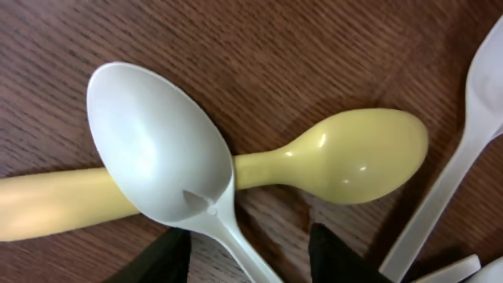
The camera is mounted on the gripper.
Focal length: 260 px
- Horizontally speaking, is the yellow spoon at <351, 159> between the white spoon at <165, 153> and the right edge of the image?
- yes
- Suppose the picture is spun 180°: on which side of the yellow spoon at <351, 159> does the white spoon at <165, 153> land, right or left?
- right
